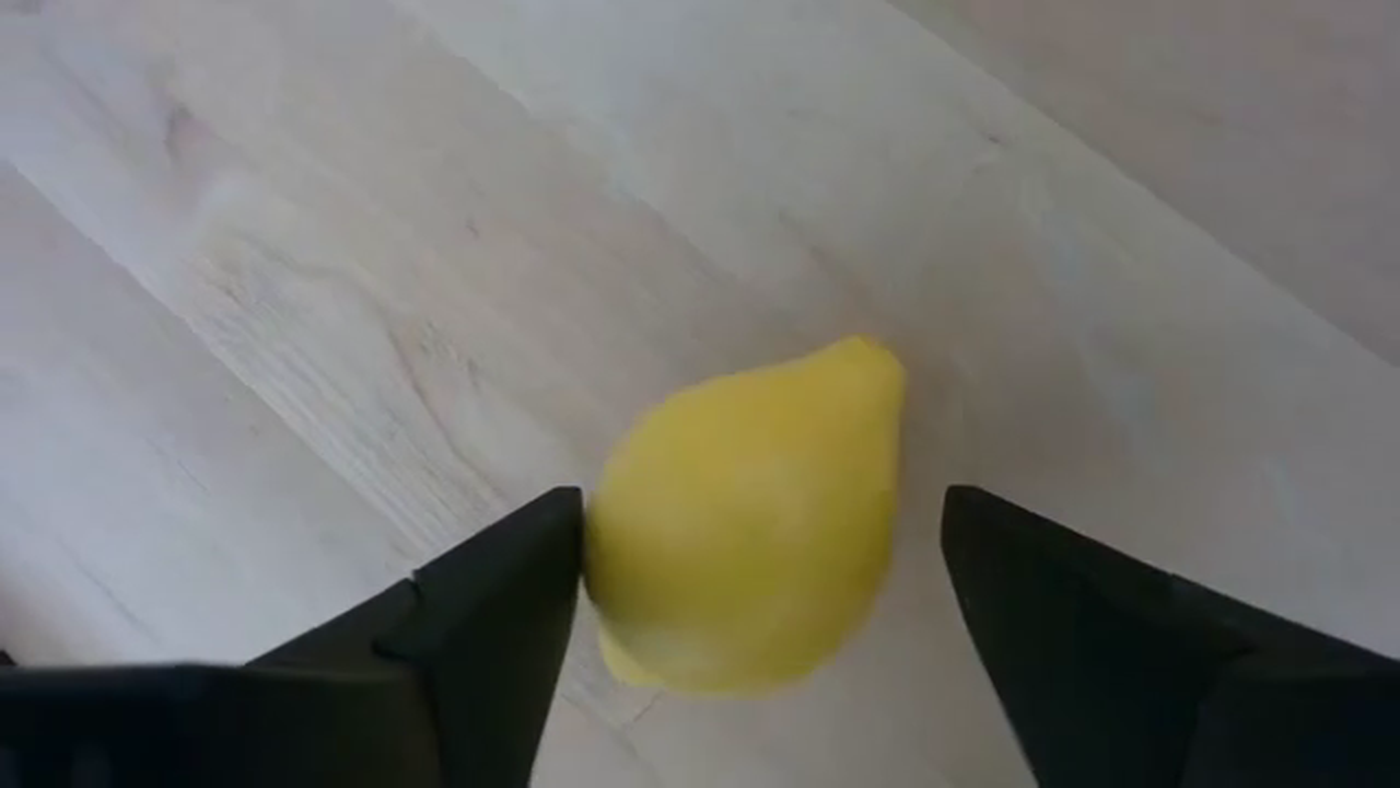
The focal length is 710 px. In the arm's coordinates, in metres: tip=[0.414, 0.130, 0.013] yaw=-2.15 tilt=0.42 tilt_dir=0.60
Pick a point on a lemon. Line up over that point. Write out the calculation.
Lemon: at (751, 519)
Where the gripper would land: (771, 523)
Error right in the picture: about 0.002 m
Error up in the picture: about 0.006 m
Picture right, in the arm's axes = (cos(yaw), sin(yaw)) = (cos(-2.15), sin(-2.15)) = (-0.547, -0.837)
Picture up, in the arm's axes = (-sin(yaw), cos(yaw)) = (0.837, -0.547)
Move = error right * picture right + error up * picture up = 0.002 * (-0.547, -0.837) + 0.006 * (0.837, -0.547) = (0.004, -0.005) m
Goal = tip + move = (0.414, 0.130) + (0.004, -0.005) = (0.418, 0.125) m
Distance to move = sqrt(0.004^2 + (-0.005)^2) = 0.006 m
Already lined up (within 0.02 m)? 0.006 < 0.02, so yes
